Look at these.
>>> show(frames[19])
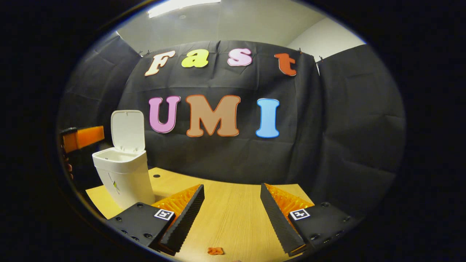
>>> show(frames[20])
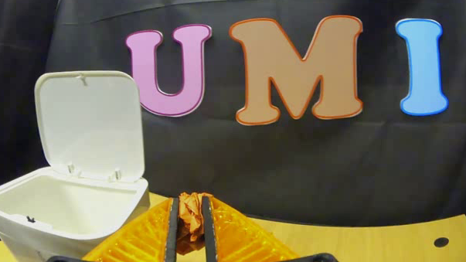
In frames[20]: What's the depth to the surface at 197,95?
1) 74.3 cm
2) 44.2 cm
1) 74.3 cm
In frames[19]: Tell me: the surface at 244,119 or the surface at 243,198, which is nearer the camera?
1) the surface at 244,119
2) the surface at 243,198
2) the surface at 243,198
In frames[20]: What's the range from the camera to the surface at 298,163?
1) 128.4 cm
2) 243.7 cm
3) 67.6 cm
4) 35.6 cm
3) 67.6 cm
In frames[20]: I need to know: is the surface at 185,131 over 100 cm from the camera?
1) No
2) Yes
1) No
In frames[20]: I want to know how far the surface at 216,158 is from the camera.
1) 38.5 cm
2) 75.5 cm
2) 75.5 cm
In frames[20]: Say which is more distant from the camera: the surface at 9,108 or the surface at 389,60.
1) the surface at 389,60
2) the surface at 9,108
2) the surface at 9,108
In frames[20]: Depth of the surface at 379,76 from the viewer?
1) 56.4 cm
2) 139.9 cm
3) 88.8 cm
1) 56.4 cm
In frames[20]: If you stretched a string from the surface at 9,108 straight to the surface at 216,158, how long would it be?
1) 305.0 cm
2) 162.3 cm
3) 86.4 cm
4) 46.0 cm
3) 86.4 cm
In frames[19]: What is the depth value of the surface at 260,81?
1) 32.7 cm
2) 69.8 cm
2) 69.8 cm
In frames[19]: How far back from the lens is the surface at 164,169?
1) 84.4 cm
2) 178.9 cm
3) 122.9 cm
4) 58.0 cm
1) 84.4 cm
